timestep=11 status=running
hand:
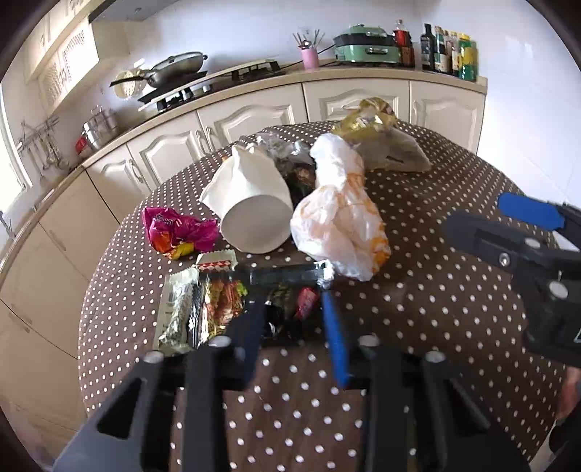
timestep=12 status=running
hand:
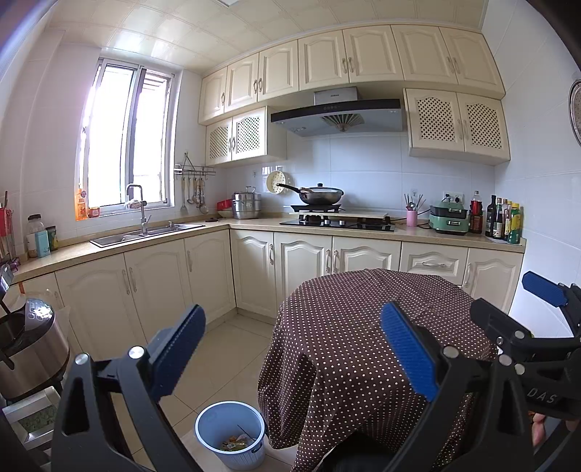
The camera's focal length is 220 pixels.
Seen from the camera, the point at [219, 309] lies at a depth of 162.5 cm.
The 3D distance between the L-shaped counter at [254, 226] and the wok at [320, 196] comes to 50.0 cm.
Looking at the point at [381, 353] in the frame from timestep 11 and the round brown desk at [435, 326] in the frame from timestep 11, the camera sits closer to the point at [381, 353] in the frame from timestep 11.
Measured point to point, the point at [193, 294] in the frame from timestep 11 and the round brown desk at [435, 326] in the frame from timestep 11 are 16.2 cm apart.
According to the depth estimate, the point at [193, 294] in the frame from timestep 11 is 14.8 cm from the camera.
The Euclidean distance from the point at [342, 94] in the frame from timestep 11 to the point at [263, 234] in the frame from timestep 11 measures 74.9 cm.
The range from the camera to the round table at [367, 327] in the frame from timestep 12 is 44.8 cm.
